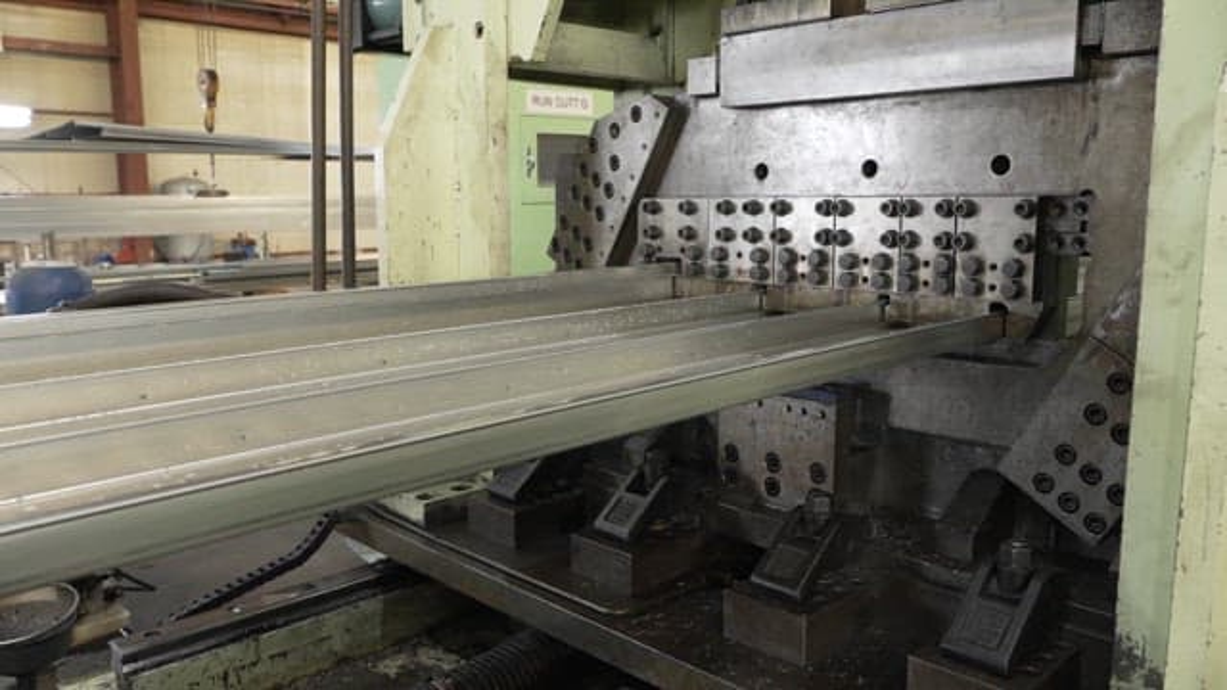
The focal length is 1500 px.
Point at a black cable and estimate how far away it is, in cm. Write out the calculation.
Position in the image: (261, 572)
Edge pixels: (163, 623), (336, 524)
Size in the image = √((336 − 163)² + (623 − 524)²) = 199 px
Real size ≈ 55.0 cm
Depth = focal length × real size / size in the image = 1500 × 55.0 / 199 = 414.6 cm
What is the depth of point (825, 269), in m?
3.631
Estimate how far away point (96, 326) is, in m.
3.007
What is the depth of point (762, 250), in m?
3.754
